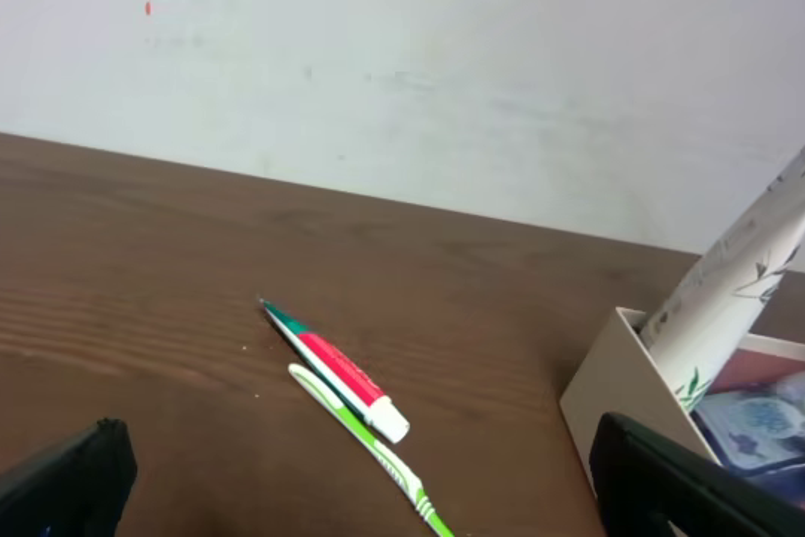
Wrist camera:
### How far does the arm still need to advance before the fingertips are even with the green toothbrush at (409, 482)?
12.1 cm

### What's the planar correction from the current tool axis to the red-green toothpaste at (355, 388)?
right by 0.3 cm / down by 13.4 cm

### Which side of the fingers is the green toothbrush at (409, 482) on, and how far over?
right by 3.3 cm

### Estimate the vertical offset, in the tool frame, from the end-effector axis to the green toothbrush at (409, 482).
down by 15.6 cm

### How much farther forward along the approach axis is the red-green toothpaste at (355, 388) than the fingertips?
17.6 cm

